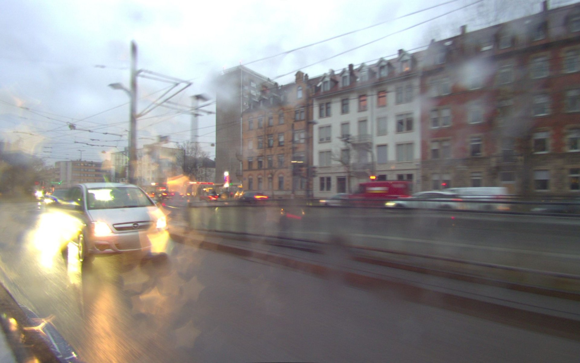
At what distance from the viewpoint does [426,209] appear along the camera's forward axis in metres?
16.8

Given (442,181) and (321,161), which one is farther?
(321,161)

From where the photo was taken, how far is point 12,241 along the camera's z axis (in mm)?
8905

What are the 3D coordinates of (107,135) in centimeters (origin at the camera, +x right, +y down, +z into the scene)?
(-1351, -331, 2285)

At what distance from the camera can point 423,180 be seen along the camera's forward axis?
34.6 meters

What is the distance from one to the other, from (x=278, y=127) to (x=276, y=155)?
4.53 meters

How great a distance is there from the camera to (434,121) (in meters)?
39.3

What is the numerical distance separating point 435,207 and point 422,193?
1129 millimetres

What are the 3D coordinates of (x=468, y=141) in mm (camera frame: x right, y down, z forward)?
(19440, -4040, 31990)

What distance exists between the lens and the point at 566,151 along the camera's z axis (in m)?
27.1

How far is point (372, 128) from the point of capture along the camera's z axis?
38.8 m

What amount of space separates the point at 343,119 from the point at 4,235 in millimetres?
37160

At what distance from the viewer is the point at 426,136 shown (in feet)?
114

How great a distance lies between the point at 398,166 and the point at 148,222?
33955 millimetres

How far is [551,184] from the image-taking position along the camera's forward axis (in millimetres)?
31026

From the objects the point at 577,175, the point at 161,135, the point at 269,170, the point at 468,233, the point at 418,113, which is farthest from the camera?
the point at 269,170

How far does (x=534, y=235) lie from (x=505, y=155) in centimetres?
3247

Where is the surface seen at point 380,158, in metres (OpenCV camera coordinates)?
(11.91, -2.64, 37.97)

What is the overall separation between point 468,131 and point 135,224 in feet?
113

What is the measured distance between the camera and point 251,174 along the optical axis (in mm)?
52582

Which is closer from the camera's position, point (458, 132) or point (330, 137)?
point (458, 132)

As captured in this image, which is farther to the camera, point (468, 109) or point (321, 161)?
point (321, 161)

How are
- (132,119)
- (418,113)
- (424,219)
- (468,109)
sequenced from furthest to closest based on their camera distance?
1. (418,113)
2. (468,109)
3. (132,119)
4. (424,219)
